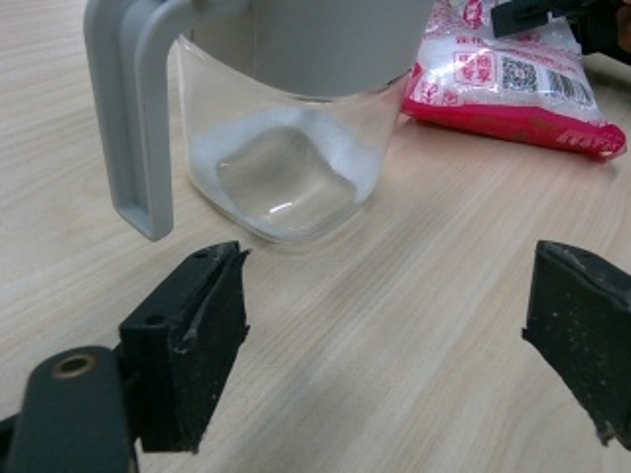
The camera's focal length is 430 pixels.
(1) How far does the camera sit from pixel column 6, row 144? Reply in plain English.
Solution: Its depth is about 7.5 in.
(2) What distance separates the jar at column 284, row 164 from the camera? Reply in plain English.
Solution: It's 6.0 in away.
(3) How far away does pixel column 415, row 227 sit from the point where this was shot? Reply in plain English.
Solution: Looks like 7.6 in.
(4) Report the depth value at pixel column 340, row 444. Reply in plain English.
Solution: Looks like 4.9 in.
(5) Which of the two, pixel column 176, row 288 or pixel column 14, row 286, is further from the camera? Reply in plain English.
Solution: pixel column 14, row 286
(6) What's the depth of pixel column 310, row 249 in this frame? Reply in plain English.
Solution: Pixel column 310, row 249 sits about 6.9 in away.
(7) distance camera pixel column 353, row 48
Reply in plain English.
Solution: About 4.5 in.
